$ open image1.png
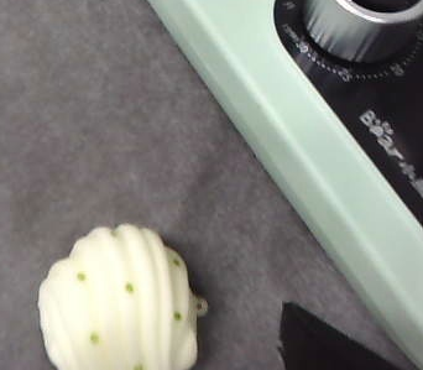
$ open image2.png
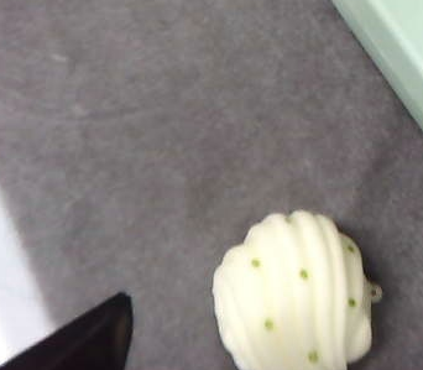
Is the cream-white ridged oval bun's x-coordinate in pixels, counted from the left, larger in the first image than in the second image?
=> no
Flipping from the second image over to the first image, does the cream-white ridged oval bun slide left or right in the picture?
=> left
